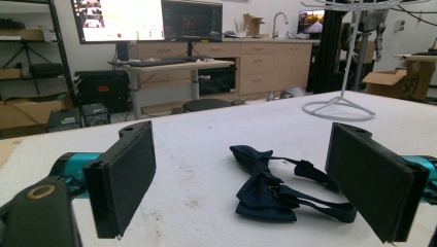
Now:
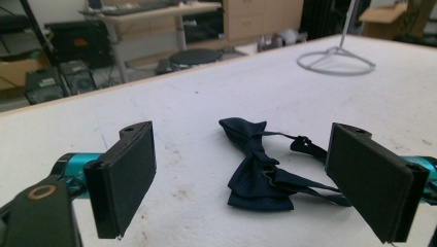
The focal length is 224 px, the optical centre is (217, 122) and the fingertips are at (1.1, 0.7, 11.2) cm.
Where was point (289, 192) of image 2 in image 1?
[292, 205]
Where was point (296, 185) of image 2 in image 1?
[298, 198]
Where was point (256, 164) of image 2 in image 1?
[262, 181]
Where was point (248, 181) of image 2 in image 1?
[255, 196]
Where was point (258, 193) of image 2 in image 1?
[263, 204]
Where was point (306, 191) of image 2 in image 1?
[308, 204]
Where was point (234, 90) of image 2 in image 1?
[244, 127]
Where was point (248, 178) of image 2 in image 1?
[255, 193]
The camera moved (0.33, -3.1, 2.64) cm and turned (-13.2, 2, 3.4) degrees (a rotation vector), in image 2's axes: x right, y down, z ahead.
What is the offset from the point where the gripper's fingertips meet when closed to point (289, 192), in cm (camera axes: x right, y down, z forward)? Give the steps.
Same point in image 1: (292, 205)
Lens distortion: small
Without the rotation = (292, 205) rotated by (13.2, -2, -3.4) degrees = (283, 145)
Parallax in y = 145 - 192 = -47 px
Pixels from centre = 145 - 122 = 23 px
Depth = (focal length * move down - pixels from centre * move ahead) / parallax = (224 * (-3.1) - 23 * 2.64) / (-47) = (-694.4 - 60.72) / (-47) = -755.12 / (-47) = 16.1 cm
Right of the camera = (x - centre x) * depth / focal length = (289 - 217) * 16.1 / 224 = 5.2 cm
Down from the camera = (y - centre y) * depth / focal length = (192 - 122) * 16.1 / 224 = 5.0 cm
From the fingertips = (right, down, depth) - fingertips = (5.2, 5.0, 16.1) - (1.1, 0.7, 11.2) = (4.1, 4.3, 4.9) cm
Between the fingers? no
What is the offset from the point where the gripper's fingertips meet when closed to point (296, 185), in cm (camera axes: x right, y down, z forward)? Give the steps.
Same point in image 1: (298, 198)
Lens distortion: small
Without the rotation = (298, 198) rotated by (13.2, -2, -3.4) degrees = (288, 139)
Parallax in y = 139 - 185 = -46 px
Pixels from centre = 139 - 122 = 17 px
Depth = (focal length * move down - pixels from centre * move ahead) / parallax = (224 * (-3.1) - 17 * 2.64) / (-46) = (-694.4 - 44.88) / (-46) = -739.28 / (-46) = 16.1 cm
Right of the camera = (x - centre x) * depth / focal length = (296 - 217) * 16.1 / 224 = 5.7 cm
Down from the camera = (y - centre y) * depth / focal length = (185 - 122) * 16.1 / 224 = 4.5 cm
From the fingertips = (right, down, depth) - fingertips = (5.7, 4.5, 16.1) - (1.1, 0.7, 11.2) = (4.6, 3.8, 4.9) cm
Between the fingers? no
